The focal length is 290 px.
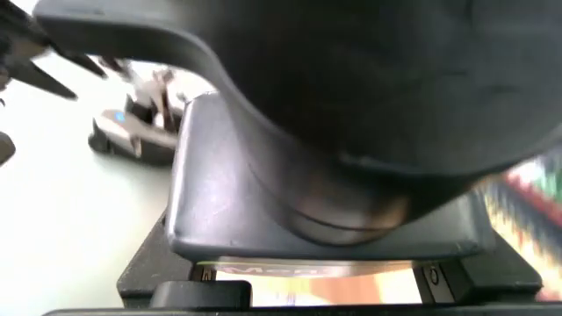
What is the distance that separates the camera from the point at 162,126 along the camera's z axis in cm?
146.5

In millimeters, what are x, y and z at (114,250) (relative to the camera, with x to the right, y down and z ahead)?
(-668, 377, 1150)

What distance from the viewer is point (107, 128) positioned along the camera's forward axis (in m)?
1.31

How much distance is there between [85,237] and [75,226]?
0.221 ft

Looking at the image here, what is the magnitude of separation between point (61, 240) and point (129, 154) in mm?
563

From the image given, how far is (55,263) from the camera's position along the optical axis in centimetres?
100.6

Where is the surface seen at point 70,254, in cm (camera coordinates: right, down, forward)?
(-77.6, 36.2, 105.2)

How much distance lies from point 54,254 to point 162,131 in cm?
68.4

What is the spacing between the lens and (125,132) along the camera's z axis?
1.32 meters

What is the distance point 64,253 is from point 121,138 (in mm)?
533

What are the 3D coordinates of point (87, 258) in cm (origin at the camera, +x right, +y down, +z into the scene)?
(-72.7, 38.2, 107.1)

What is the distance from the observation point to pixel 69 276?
3.274ft

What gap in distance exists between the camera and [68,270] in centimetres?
101.0

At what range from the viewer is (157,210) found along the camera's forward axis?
1407 mm

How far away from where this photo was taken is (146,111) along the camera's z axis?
140.2 centimetres

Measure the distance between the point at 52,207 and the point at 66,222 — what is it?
0.09 metres

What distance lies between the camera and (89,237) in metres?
1.14
